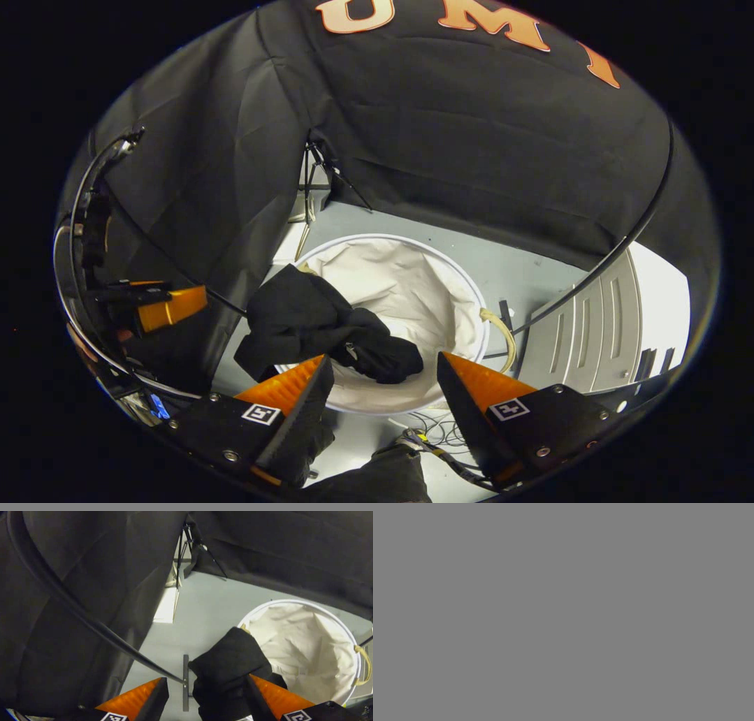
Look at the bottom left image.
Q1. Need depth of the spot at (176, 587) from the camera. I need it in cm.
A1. 102.5cm

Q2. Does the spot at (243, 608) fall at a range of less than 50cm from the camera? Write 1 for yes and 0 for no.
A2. 0

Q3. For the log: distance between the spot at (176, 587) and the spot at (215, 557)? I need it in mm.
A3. 355mm

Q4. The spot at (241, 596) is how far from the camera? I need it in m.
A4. 1.001m

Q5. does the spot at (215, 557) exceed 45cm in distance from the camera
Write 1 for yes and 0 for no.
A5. 1

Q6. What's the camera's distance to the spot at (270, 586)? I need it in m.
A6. 0.962m

